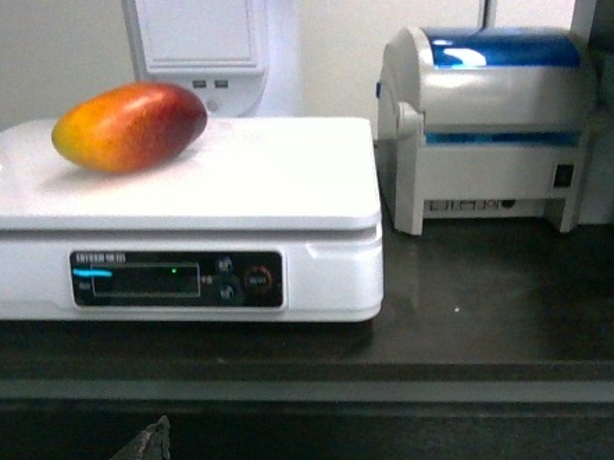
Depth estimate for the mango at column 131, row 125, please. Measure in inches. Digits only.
14.9
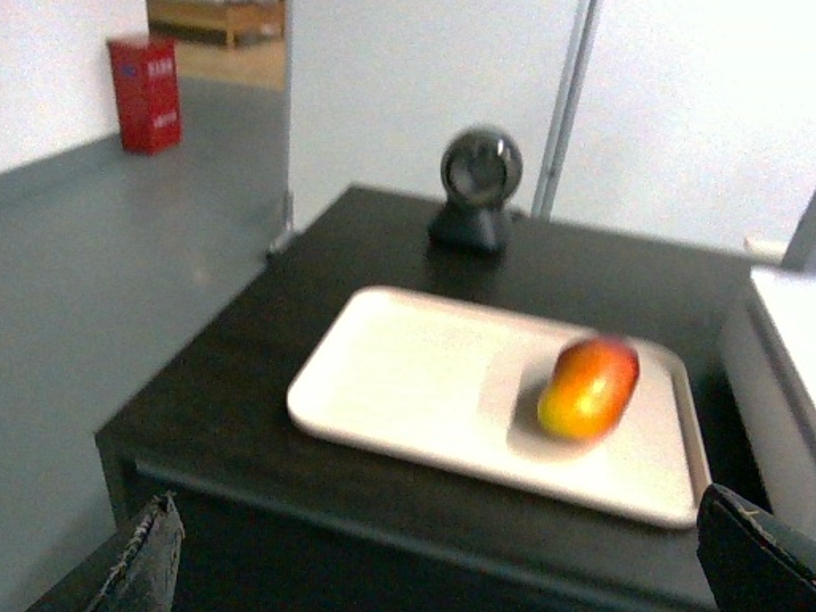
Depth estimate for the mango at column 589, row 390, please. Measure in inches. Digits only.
17.7
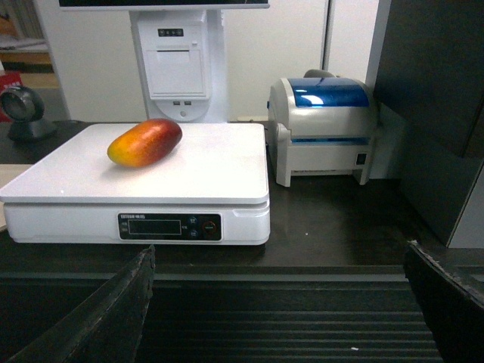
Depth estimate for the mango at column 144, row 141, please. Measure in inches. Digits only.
16.6
